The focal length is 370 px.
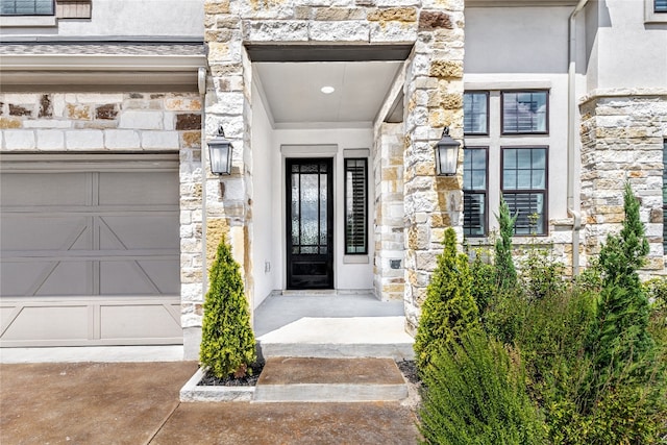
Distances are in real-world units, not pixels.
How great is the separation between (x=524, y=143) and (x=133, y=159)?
5274mm

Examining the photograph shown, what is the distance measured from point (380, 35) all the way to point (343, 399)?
11.5 feet

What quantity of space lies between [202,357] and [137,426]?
0.73m

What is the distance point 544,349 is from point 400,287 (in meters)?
3.32

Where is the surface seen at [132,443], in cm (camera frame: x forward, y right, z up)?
(260, -141, -156)

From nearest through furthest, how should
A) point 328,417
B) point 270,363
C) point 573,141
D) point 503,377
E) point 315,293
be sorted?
1. point 503,377
2. point 328,417
3. point 270,363
4. point 573,141
5. point 315,293

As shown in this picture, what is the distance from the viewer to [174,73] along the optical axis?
388 centimetres

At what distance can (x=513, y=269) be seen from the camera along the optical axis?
177 inches

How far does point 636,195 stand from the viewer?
5.05 m

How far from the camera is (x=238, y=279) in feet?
11.3

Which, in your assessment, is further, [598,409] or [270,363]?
[270,363]

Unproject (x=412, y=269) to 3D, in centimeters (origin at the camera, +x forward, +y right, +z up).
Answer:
(402, 86, -51)

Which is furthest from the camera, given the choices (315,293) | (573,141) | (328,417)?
(315,293)

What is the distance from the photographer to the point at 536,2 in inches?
206

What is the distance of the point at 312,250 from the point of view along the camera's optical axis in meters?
7.09

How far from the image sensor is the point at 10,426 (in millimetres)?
2807

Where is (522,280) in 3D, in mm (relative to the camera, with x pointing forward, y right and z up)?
(4676, 2398, -740)

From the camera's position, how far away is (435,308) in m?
3.40

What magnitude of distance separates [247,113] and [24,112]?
2514 mm

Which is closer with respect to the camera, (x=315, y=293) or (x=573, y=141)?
(x=573, y=141)

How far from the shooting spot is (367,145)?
6875 millimetres

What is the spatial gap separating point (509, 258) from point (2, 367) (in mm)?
5765

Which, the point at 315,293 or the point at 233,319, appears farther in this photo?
the point at 315,293
